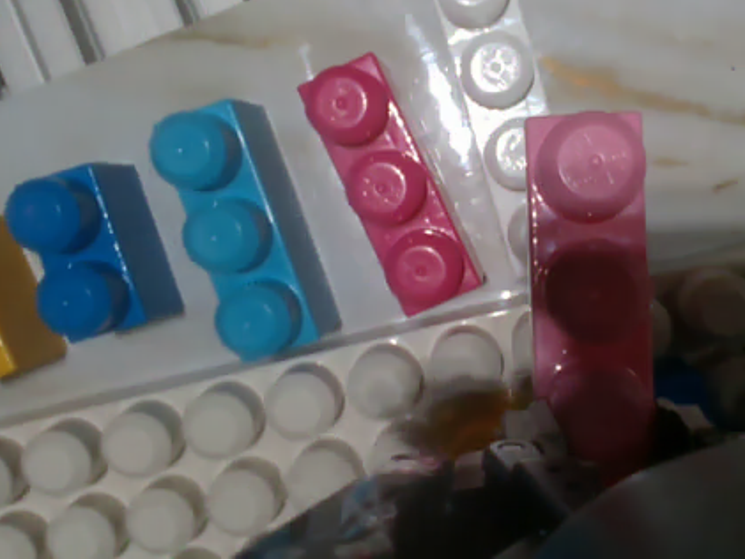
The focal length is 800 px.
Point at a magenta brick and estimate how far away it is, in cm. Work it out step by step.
Location: (354, 117)
Edge pixels: (332, 68), (444, 299)
Apparent size = √((444 − 332)² + (299 − 68)²) = 257 px
True size ≈ 8.7 cm
Distance = focal length × true size / apparent size = 800 × 8.7 / 257 = 27.1 cm
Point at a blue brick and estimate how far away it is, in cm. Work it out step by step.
Location: (213, 149)
Edge pixels: (199, 110), (288, 347)
Apparent size = √((288 − 199)² + (347 − 110)²) = 253 px
True size ≈ 8.7 cm
Distance = focal length × true size / apparent size = 800 × 8.7 / 253 = 27.5 cm
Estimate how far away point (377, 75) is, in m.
0.29
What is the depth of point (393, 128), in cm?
28.8
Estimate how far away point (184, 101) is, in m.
0.33
